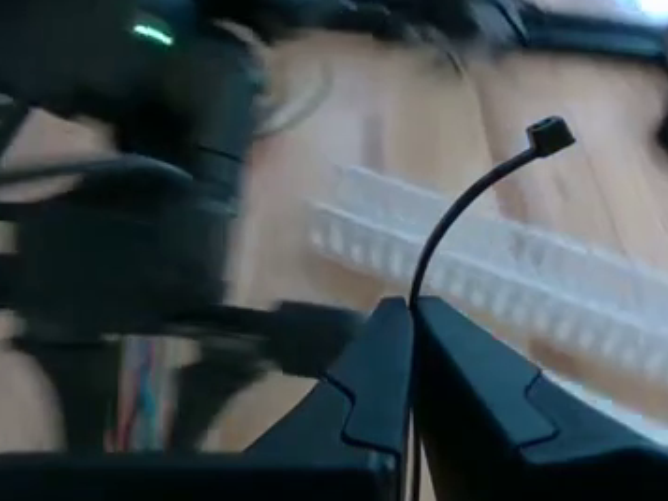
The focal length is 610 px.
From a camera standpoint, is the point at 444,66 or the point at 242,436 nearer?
the point at 242,436

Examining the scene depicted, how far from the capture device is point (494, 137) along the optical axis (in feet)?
1.771

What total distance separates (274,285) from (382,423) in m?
0.355

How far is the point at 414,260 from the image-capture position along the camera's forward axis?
398 mm

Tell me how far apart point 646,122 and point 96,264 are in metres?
0.547

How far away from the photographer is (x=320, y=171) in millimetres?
495

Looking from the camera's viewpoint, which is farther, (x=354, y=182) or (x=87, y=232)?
(x=354, y=182)

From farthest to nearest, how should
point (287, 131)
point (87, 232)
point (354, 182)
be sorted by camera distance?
point (287, 131)
point (354, 182)
point (87, 232)

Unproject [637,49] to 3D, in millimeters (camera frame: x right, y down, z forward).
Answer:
(339, -225, 641)

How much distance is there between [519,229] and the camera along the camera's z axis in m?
0.404

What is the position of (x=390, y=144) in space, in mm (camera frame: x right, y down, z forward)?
(50, -93, 522)

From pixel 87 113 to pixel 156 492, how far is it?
7.83 inches

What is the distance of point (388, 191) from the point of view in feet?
1.395

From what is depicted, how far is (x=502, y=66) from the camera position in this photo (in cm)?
61.7

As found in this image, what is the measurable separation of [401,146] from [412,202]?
116 millimetres

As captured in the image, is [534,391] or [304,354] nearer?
[534,391]

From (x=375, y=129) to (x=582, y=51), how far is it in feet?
0.946

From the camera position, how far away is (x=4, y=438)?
0.336m

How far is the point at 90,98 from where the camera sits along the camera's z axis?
0.659 feet

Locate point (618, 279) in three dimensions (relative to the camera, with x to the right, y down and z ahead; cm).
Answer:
(18.8, 1.9, 38.6)

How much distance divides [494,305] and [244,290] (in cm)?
16.7

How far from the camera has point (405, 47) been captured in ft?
2.051

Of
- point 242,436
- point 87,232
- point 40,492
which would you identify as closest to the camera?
point 40,492
